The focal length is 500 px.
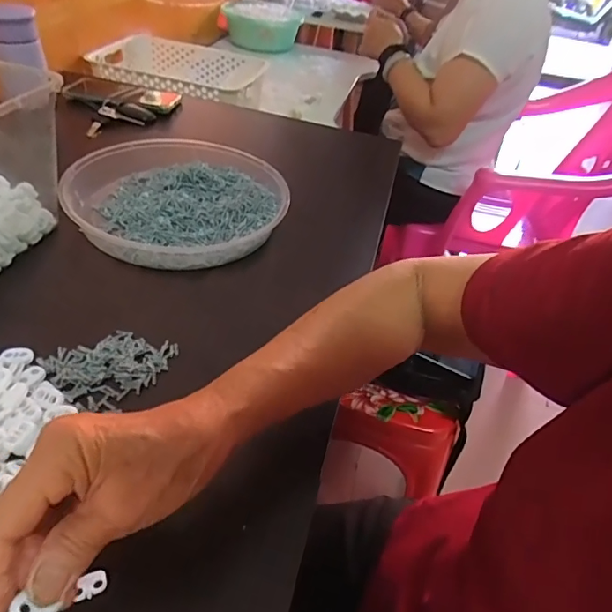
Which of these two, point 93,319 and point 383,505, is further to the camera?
point 383,505

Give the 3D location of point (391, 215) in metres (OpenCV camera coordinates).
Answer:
(0.210, -0.223, 1.230)

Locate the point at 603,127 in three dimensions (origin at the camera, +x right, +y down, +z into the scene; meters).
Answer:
(0.829, -0.497, 1.390)

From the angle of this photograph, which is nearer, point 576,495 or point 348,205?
point 576,495

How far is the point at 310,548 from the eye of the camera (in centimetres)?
48.9

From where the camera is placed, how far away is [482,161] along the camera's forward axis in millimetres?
1188

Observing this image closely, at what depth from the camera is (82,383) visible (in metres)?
0.367

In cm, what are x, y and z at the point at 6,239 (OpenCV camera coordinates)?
(-27.1, -6.0, 44.8)

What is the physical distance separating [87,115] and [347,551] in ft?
2.227

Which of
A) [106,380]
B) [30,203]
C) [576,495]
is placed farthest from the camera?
[30,203]

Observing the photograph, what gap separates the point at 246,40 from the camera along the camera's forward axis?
4.837ft

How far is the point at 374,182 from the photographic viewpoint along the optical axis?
805 mm

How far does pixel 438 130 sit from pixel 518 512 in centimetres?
90.9

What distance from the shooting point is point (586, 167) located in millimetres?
1385

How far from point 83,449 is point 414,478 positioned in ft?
2.246

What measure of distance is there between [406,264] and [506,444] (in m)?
0.759

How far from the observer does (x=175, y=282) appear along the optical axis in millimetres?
471

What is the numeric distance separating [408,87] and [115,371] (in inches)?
38.32

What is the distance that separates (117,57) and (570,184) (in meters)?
0.974

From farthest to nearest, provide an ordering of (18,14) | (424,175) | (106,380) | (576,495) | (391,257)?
(391,257) → (424,175) → (18,14) → (106,380) → (576,495)

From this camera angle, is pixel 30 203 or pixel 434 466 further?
pixel 434 466

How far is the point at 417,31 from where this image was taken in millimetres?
1786

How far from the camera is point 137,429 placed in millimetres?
231
